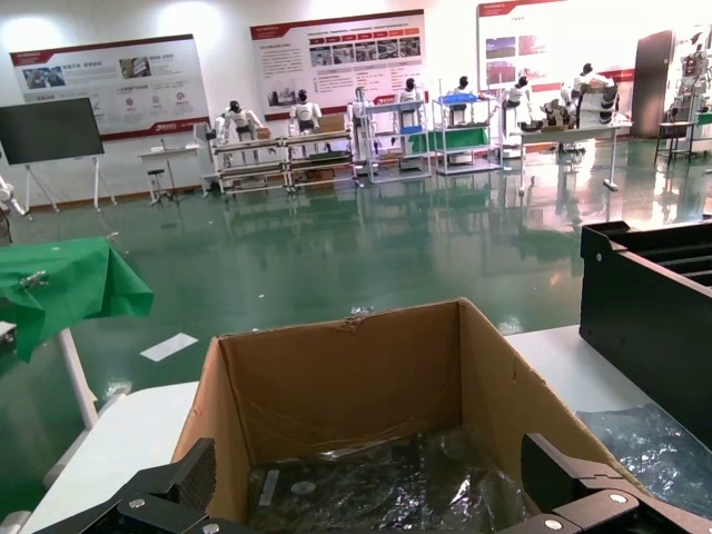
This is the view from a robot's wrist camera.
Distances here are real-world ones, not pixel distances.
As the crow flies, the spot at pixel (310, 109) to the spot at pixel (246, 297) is 440cm.
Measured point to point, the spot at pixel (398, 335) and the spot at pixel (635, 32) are 858cm apart.
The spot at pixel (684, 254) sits 57cm from the camera.
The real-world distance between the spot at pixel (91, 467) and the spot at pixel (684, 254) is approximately 77cm.
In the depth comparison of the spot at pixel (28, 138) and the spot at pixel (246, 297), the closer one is the spot at pixel (246, 297).
